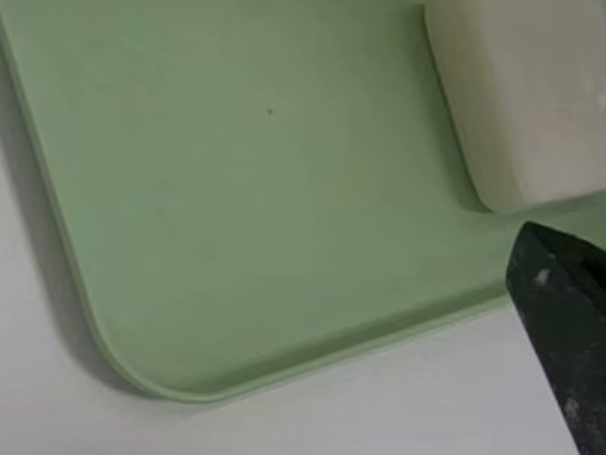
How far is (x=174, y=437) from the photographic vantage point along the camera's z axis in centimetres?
29.5

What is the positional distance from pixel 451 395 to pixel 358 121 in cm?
10.0

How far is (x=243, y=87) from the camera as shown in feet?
1.096

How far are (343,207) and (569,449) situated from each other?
0.391 feet

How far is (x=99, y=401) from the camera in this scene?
0.937ft

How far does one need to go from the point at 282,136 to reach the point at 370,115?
0.121 feet

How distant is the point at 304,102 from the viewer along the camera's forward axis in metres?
0.345

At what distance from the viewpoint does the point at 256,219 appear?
0.325 meters

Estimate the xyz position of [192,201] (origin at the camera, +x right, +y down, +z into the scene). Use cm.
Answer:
(-3.7, -0.8, 31.5)

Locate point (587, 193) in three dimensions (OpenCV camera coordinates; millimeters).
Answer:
(94, -11, 365)

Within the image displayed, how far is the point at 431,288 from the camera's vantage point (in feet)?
1.155

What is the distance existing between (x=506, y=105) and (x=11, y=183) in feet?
0.558

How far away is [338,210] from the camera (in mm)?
341

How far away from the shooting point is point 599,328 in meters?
0.113

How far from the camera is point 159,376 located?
29.4 cm

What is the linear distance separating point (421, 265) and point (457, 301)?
0.72 inches

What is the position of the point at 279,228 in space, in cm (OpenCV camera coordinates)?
(-0.9, 0.0, 32.8)
